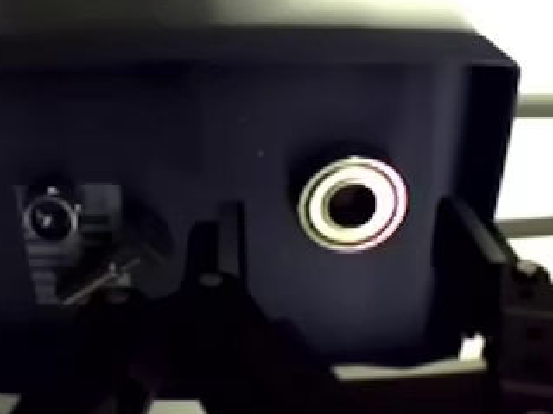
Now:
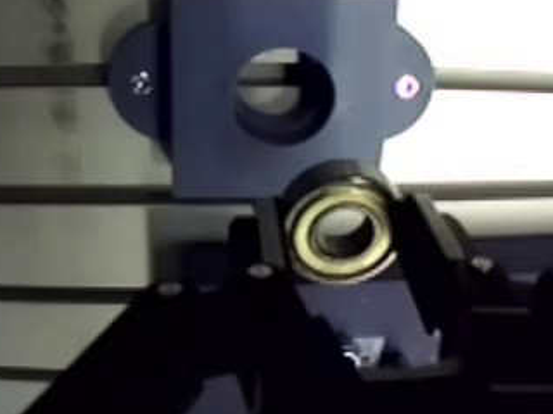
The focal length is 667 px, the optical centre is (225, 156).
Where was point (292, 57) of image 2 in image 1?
out of view
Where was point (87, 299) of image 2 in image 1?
out of view
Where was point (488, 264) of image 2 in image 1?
on the gripper
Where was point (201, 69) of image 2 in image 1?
out of view
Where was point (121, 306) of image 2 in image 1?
out of view
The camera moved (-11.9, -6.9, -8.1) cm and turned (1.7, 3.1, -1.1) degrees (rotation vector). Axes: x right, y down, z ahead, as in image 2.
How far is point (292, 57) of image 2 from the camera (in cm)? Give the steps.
In image 1: out of view, so can't triangulate
Depth by eye ~ 23.8 cm
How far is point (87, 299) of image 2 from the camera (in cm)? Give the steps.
In image 1: out of view, so can't triangulate
Depth by eye ~ 28.4 cm
